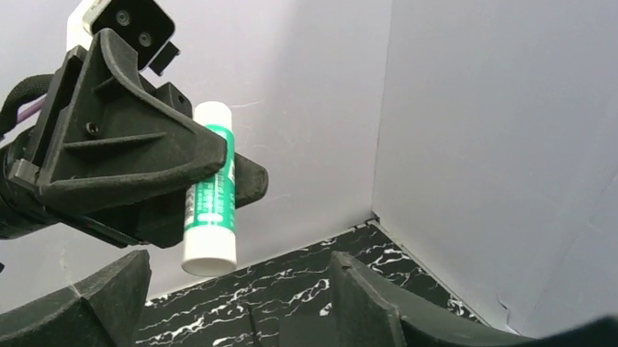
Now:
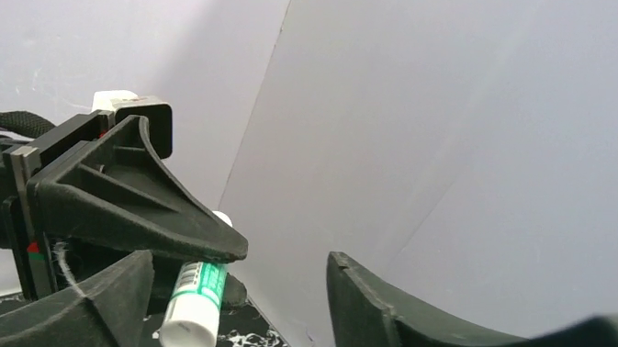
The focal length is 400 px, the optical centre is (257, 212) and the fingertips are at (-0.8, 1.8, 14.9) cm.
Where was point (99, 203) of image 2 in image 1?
[85, 183]
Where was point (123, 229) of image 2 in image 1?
[117, 192]
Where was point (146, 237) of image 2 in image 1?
[136, 188]
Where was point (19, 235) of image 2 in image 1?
[66, 220]
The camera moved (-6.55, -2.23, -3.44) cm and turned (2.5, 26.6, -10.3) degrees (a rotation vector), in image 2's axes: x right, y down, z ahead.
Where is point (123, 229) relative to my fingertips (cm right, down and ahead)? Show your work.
Match in image 1: (117, 192)
Lens distortion: small
With the camera's turn undone = (117, 192) rotated by (-2.5, -26.6, 10.3) degrees = (-146, 152)
Shift in x = -146 − 123 = -269 px
Pixels from centre = -146 − 257 = -403 px
Depth = (focal length × move right − pixels from centre × move ahead) ÷ shift = (400 × (-6.55) − (-403) × (-3.44)) ÷ (-269) = (-2620 − 1386.32) ÷ (-269) = -4006.32 ÷ (-269) = 14.9 cm
Right of the camera = (x − centre x) × depth ÷ focal length = (123 − 257) × 14.9 ÷ 400 = -5.0 cm
Down from the camera = (y − centre y) × depth ÷ focal length = (229 − 212) × 14.9 ÷ 400 = 0.6 cm
Offset = (right, down, depth) − fingertips = (-5.0, 0.6, 14.9) − (-0.8, 1.8, 14.9) = (-4.2, -1.2, 0.0) cm
Is that point where the fingertips would close? maybe
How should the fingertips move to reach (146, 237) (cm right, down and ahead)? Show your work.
Match in image 1: (136, 188)
Lens distortion: small
With the camera's turn undone = (136, 188) rotated by (-2.5, -26.6, 10.3) degrees = (-112, 153)
Shift in x = -112 − 146 = -258 px
Pixels from centre = -112 − 257 = -369 px
Depth = (focal length × move right − pixels from centre × move ahead) ÷ shift = (400 × (-6.55) − (-369) × (-3.44)) ÷ (-258) = (-2620 − 1269.36) ÷ (-258) = -3889.36 ÷ (-258) = 15.1 cm
Right of the camera = (x − centre x) × depth ÷ focal length = (146 − 257) × 15.1 ÷ 400 = -4.2 cm
Down from the camera = (y − centre y) × depth ÷ focal length = (237 − 212) × 15.1 ÷ 400 = 0.9 cm
Offset = (right, down, depth) − fingertips = (-4.2, 0.9, 15.1) − (-0.8, 1.8, 14.9) = (-3.4, -0.9, 0.2) cm
Is that point where the fingertips would close? maybe
